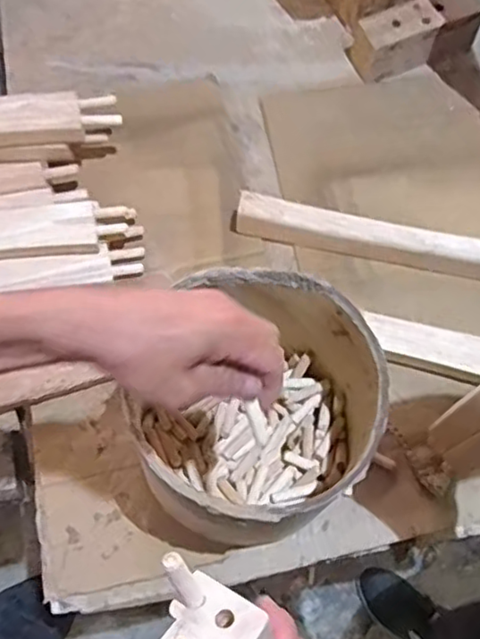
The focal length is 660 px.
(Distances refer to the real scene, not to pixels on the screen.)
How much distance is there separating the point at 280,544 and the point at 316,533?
0.039 metres

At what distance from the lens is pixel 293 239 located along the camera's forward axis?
77.7 centimetres

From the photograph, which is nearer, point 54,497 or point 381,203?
point 54,497

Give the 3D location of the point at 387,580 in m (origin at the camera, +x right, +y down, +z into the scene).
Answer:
(0.305, 0.539, 1.297)

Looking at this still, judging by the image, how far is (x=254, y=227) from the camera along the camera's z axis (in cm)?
77.8

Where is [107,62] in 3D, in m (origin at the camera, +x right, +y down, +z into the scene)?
(-0.167, -0.322, 0.884)

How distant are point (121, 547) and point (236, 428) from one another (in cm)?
16.4

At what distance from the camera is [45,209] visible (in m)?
0.720

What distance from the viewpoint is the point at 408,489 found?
66.5 centimetres

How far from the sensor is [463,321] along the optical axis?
759mm

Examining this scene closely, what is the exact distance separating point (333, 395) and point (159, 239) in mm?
286

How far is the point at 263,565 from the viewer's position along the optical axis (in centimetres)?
63.3

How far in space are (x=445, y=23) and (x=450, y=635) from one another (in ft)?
2.596

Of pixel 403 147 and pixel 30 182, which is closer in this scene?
pixel 30 182

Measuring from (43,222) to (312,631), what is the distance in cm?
99.5

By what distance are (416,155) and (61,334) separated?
0.584 meters

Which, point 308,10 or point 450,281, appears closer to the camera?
point 450,281

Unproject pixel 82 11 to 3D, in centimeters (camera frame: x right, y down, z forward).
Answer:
(-20.5, -40.0, 92.5)

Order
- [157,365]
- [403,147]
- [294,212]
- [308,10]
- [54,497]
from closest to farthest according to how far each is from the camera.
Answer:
[157,365]
[54,497]
[294,212]
[403,147]
[308,10]

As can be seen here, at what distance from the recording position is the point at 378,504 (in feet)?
2.159

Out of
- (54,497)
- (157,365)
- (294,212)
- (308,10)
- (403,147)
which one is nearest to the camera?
(157,365)

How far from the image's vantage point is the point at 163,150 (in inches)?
32.13

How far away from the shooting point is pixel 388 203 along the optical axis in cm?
80.8
